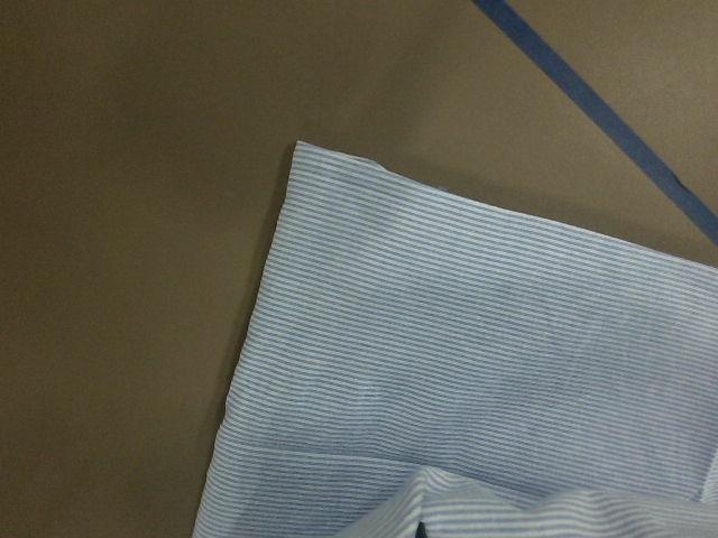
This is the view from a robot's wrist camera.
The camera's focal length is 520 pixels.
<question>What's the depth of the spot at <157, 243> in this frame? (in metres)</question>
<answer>0.222 metres</answer>
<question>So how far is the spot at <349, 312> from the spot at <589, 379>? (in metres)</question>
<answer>0.119 metres</answer>
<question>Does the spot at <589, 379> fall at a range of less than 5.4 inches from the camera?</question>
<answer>No</answer>
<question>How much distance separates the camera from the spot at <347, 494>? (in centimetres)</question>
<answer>24.2 centimetres</answer>
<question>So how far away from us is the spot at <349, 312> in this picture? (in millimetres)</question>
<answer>229 millimetres</answer>
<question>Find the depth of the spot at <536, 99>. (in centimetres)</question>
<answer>23.2 centimetres</answer>
